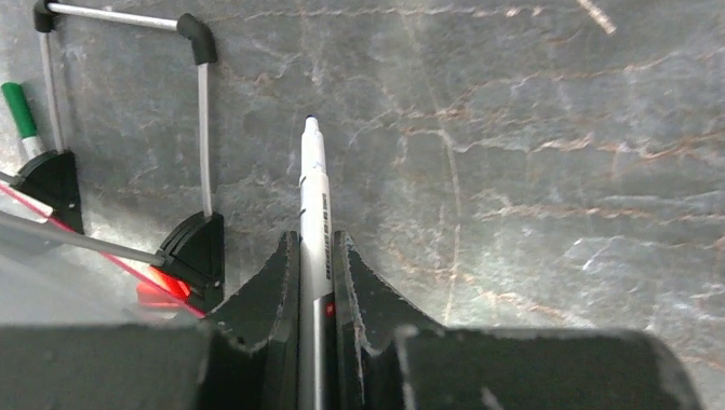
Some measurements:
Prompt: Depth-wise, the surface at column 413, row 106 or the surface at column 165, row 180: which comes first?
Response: The nearer one is the surface at column 413, row 106.

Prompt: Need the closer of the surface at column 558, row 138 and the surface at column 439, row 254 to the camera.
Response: The surface at column 558, row 138, it seems.

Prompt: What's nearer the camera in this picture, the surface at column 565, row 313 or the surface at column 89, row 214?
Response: Looks like the surface at column 565, row 313.

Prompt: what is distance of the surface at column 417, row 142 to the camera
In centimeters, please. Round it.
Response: I'd estimate 17 cm.

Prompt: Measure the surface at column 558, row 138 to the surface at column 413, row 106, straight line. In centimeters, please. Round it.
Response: It's about 5 cm.

